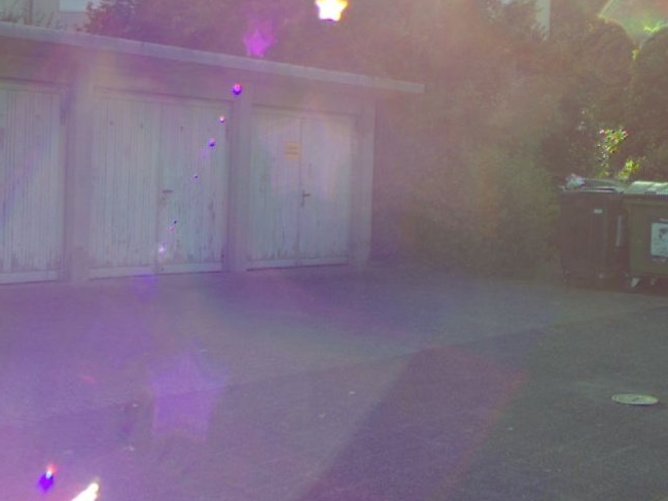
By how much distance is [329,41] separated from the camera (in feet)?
57.5

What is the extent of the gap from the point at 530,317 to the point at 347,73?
16.1ft

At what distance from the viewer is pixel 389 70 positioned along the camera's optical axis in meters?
18.5

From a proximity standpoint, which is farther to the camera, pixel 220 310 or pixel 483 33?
pixel 483 33

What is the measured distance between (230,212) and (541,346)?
598cm

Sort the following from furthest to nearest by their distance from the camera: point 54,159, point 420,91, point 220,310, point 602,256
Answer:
point 420,91 → point 602,256 → point 54,159 → point 220,310

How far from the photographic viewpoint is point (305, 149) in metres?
15.4

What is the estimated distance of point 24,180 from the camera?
37.8ft

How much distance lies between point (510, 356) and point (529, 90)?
39.5ft

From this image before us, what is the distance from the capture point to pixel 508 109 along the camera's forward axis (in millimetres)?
19709

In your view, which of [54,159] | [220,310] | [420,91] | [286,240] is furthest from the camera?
[420,91]

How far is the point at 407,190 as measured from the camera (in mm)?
16409

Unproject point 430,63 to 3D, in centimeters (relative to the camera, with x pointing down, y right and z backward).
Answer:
(-301, 157, -1731)

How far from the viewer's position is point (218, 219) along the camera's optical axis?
14.0 metres

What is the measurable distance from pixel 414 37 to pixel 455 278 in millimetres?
4153

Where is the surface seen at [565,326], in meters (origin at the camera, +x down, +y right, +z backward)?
(0.70, 2.20, -10.46)

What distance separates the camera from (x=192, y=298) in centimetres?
1108

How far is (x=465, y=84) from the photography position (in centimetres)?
1598

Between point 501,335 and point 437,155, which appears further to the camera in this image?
point 437,155

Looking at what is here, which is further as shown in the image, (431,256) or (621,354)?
(431,256)

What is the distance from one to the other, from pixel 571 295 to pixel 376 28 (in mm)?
5700

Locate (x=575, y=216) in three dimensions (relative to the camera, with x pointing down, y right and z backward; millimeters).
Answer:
(-460, 3170, -14348)

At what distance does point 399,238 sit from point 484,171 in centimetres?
160
